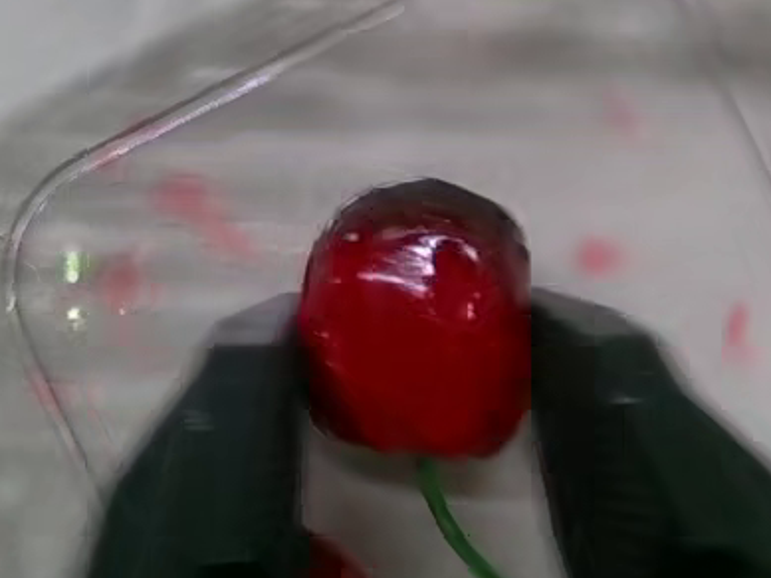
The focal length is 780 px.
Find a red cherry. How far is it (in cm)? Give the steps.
Location: (417, 315)
Opposite edges: (328, 433), (529, 406)
Span in the image = sqrt((529 - 328)**2 + (433 - 406)**2) = 203 px
True span ~ 2.3 cm
Distance from the camera = focal length * true span / span in the image = 780 * 2.3 / 203 = 8.8 cm
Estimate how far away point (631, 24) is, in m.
0.12
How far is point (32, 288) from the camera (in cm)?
11.4
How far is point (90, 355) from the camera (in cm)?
11.3
